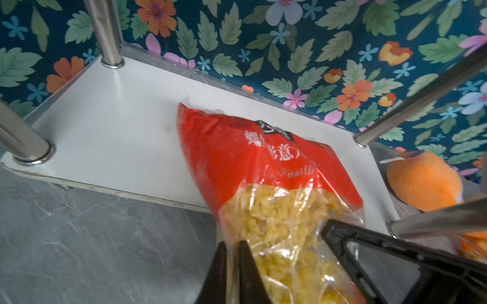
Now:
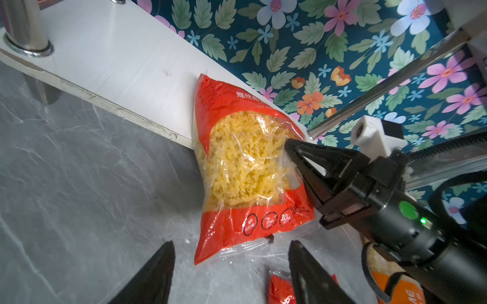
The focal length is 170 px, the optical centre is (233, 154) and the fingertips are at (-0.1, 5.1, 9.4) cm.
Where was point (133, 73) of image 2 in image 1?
[132, 143]
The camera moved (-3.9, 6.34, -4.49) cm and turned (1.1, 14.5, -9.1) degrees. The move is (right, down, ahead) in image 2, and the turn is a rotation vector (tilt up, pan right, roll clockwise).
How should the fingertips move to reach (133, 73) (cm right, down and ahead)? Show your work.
Match in image 1: (132, 143)
Lens distortion: small
Corrected for the turn = (132, 143) rotated by (-1.1, -14.5, 9.1) degrees = (66, 121)
Disparity in x = 66 - 133 = -67 px
Pixels from centre = 66 - 233 = -167 px
Depth = (focal length * move right - pixels from centre * move ahead) / disparity = (170 * (-3.9) - (-167) * (-4.49)) / (-67) = (-663 - 749.83) / (-67) = -1412.83 / (-67) = 21.1 cm
Right of the camera ≈ -12.6 cm
Down from the camera ≈ -9.4 cm
Offset = (right, down, depth) - fingertips = (-12.6, -9.4, 21.1) - (-0.1, 5.1, 9.4) = (-12.5, -14.5, 11.7) cm
Is that point where the fingertips would close? no
